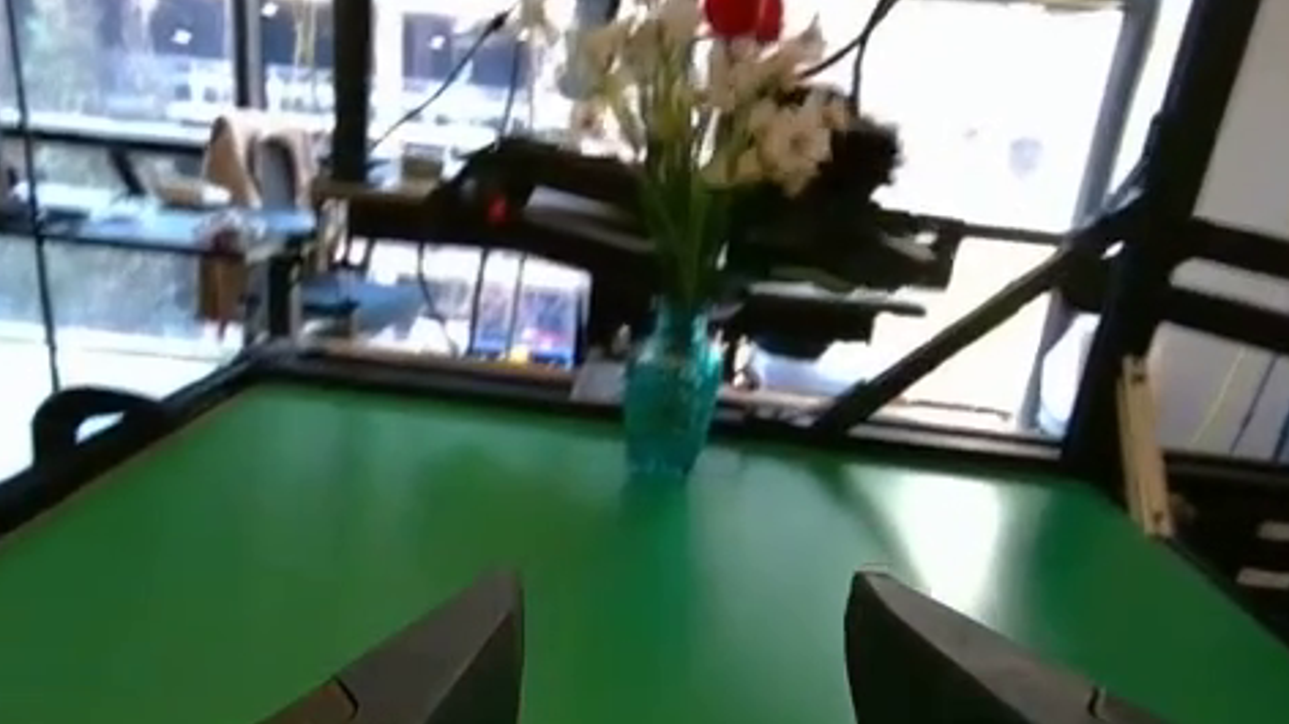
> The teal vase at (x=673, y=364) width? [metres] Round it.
About 0.07 metres, judging by the image.
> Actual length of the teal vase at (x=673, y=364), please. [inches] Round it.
Maybe 5 inches.
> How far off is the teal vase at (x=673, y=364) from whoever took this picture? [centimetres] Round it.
About 62 centimetres from the camera.
